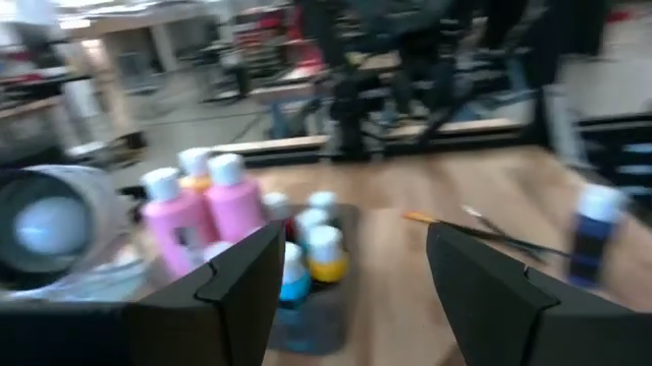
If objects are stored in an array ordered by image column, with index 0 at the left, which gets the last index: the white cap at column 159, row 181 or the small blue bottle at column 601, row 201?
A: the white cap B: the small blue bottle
B
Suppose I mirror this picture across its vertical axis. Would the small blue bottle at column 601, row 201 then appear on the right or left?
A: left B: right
A
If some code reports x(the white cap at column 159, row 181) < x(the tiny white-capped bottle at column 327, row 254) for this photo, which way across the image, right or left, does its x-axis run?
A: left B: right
B
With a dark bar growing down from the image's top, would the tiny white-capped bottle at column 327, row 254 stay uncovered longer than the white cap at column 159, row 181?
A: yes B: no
A
